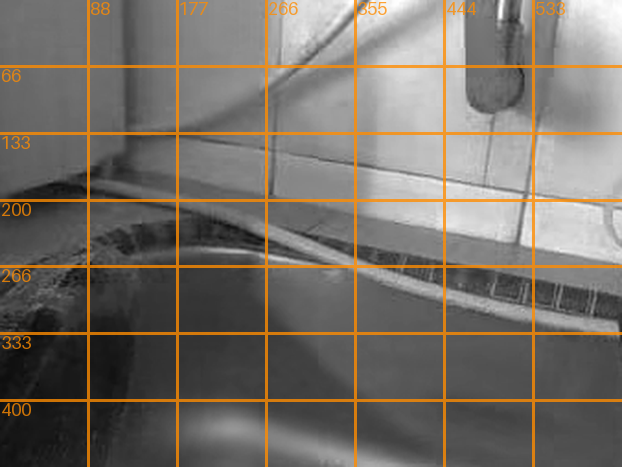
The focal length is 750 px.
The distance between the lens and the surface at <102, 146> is 55 cm.
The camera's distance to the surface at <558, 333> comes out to 42 cm.
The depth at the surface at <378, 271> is 46 cm.
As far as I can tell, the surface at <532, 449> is 45 cm from the camera.
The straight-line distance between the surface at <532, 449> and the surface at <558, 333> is 8 cm.
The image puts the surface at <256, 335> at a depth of 50 cm.
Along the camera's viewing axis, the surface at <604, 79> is 46 cm out.
